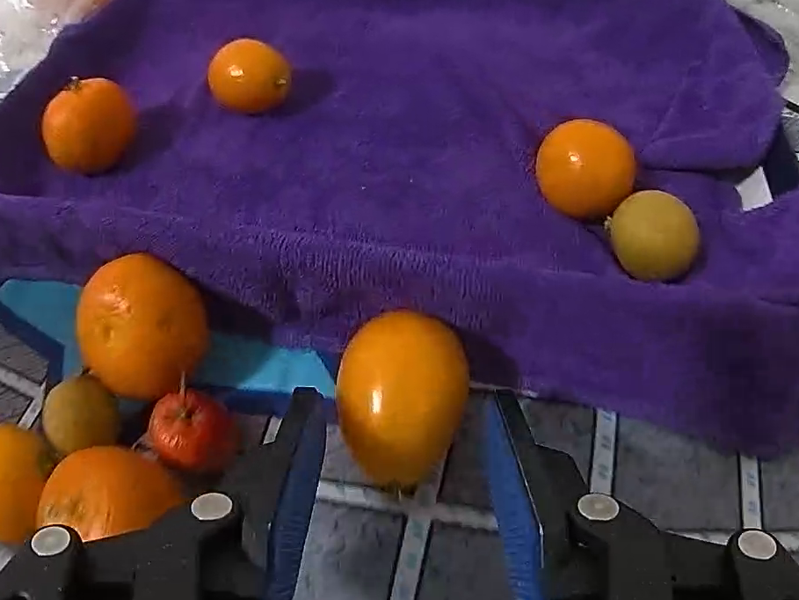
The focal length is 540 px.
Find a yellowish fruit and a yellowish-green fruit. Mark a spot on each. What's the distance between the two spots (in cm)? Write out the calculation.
Yellowish fruit: pixel (402, 376), depth ≈ 11.4 cm
Yellowish-green fruit: pixel (80, 407), depth ≈ 12.5 cm
Offset across the image ≈ 8.8 cm
Depth offset = 12.5 − 11.4 = 1.1 cm
Straight-line distance = √(offset across the image² + depth offset²) = √(8.8² + 1.1²) = 8.9 cm
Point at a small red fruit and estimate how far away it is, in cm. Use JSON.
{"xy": [192, 431], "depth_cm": 12.2}
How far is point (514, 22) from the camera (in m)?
0.25
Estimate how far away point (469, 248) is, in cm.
16.2
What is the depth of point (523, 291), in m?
0.12
